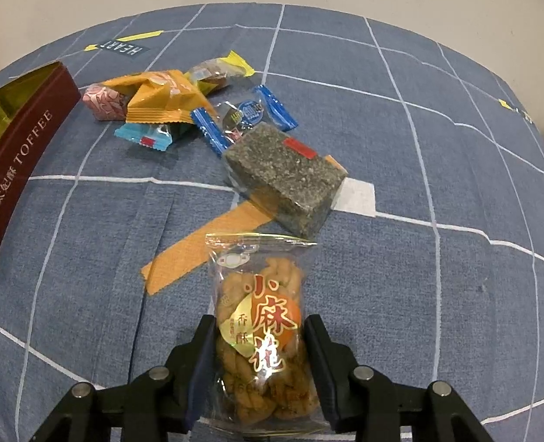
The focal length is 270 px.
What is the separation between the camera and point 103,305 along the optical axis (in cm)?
11.9

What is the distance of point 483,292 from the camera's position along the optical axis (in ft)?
0.430

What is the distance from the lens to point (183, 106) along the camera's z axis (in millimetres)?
153

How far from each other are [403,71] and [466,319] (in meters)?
0.257

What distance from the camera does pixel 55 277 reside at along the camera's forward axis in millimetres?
124

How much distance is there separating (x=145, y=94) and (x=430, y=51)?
0.390m

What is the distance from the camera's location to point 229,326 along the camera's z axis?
10.2 centimetres

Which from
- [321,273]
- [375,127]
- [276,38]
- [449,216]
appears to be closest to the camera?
[321,273]

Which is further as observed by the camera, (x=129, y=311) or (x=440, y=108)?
(x=440, y=108)

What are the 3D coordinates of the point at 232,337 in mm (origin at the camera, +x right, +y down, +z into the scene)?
(-16, 46, 99)

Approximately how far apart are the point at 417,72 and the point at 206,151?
26.1 centimetres

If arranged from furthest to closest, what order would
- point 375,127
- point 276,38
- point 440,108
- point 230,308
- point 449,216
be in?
point 276,38
point 440,108
point 375,127
point 449,216
point 230,308

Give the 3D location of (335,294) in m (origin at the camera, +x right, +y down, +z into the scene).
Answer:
(0.033, 0.036, 0.130)

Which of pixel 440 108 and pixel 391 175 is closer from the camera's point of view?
pixel 391 175

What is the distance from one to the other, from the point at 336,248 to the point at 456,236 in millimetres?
89

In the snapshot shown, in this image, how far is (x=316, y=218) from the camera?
133 mm

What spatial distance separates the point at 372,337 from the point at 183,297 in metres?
0.098

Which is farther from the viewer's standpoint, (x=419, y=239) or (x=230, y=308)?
(x=419, y=239)

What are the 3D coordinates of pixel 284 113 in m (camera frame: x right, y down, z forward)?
(0.009, -0.076, 0.179)

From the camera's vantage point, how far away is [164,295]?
0.125 m

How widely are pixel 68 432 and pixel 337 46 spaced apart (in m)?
0.359

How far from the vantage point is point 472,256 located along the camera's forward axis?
14.2 cm

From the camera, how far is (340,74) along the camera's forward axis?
8.74 inches
